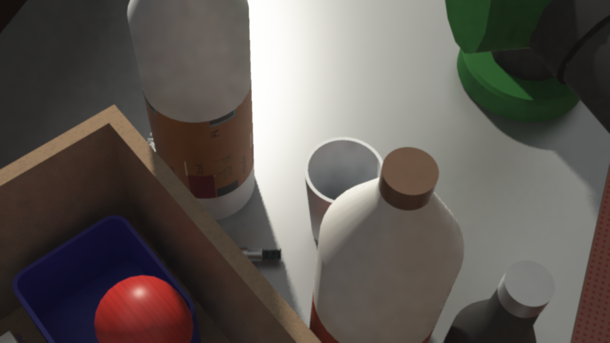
Which is farther out, the bolt located at (260, 253) or the bottle located at (387, 256)? -> bolt
Quick one: the surface at (221, 80) nearer the lens than the surface at (212, 179)? -> Yep.
Depth-wise, the surface at (134, 154) or the surface at (430, 111): which comes first? -> surface at (134, 154)
How much distance separates the camera from the surface at (433, 295), in m? -> 0.466
